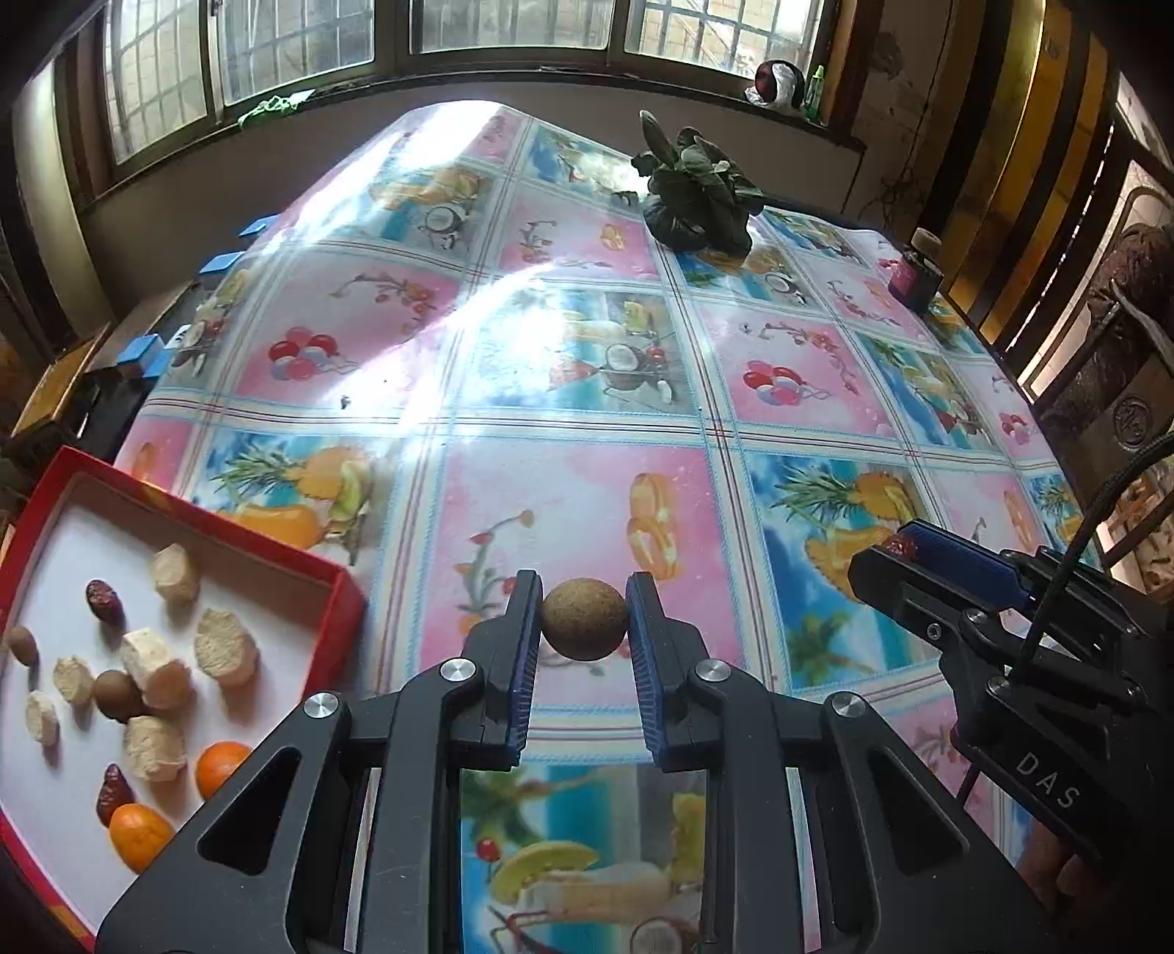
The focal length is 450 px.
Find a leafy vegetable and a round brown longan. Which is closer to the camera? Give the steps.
Leafy vegetable: pixel (697, 194), depth ~ 34.8 cm
Round brown longan: pixel (585, 620), depth ~ 10.6 cm
Depths: 10.6 < 34.8
Closer to the camera: round brown longan
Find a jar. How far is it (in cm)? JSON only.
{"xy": [917, 268], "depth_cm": 35.5}
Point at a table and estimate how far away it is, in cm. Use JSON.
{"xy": [587, 411], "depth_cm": 23.5}
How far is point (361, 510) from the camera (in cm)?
19.0
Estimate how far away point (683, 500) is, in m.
0.21
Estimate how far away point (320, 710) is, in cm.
6.3
